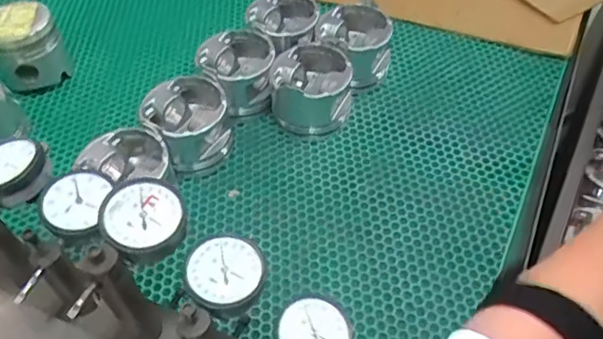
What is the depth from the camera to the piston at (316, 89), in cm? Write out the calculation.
Edge pixels: (311, 42), (311, 136)
Real span across the line of sight ≈ 12.2 cm
Span in pixels = 136 − 42 = 94 px
Focal length ≈ 570 px
Depth = focal length × real span ÷ span in pixels = 570 × 12.2 ÷ 94 = 74.0 cm
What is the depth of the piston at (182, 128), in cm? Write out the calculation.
Edge pixels: (186, 75), (186, 172)
Real span across the line of sight ≈ 12.0 cm
Span in pixels = 172 − 75 = 97 px
Depth = focal length × real span ÷ span in pixels = 570 × 12.0 ÷ 97 = 70.5 cm
